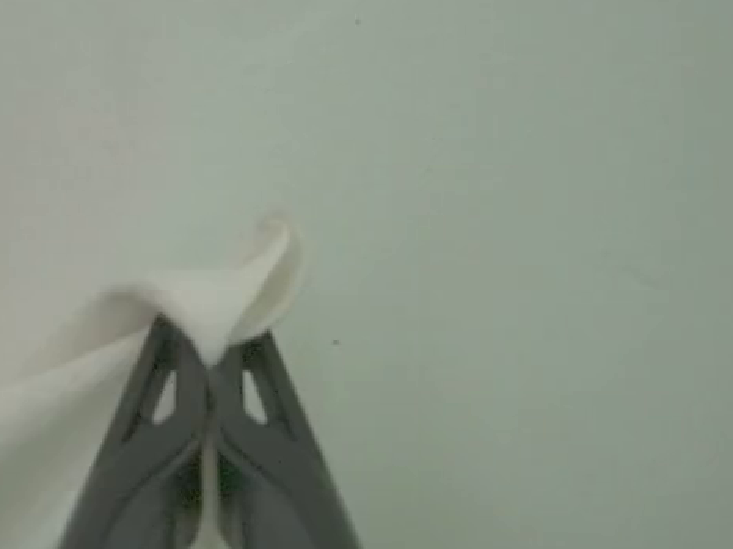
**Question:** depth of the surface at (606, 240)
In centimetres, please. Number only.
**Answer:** 13.1

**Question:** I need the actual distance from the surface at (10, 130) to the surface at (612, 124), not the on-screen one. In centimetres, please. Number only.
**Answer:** 9.5

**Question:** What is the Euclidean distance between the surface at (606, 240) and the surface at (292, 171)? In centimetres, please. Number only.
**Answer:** 5.0

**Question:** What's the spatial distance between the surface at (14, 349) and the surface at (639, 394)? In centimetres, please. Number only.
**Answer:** 10.8

